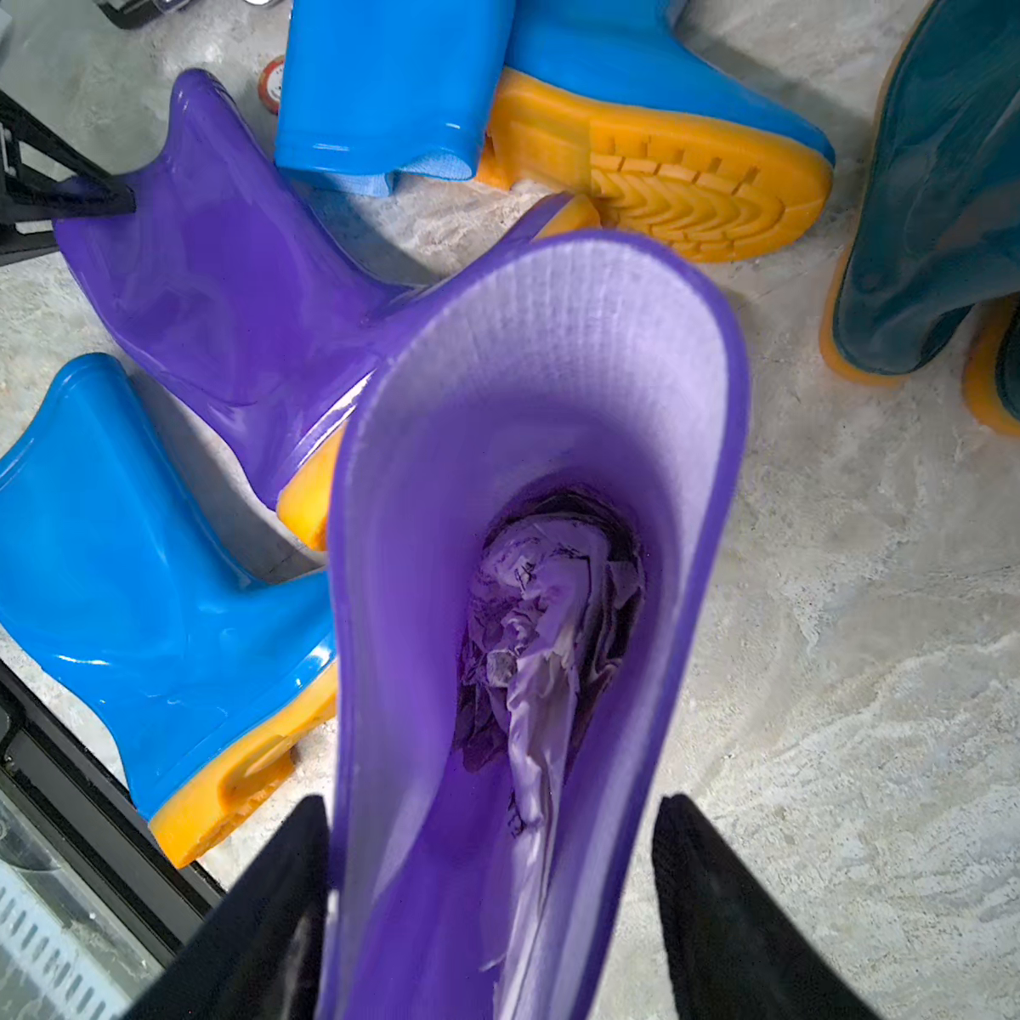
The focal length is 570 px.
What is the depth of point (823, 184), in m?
0.28
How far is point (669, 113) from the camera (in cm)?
27.5
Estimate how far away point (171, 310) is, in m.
0.37
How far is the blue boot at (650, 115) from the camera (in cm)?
28.7
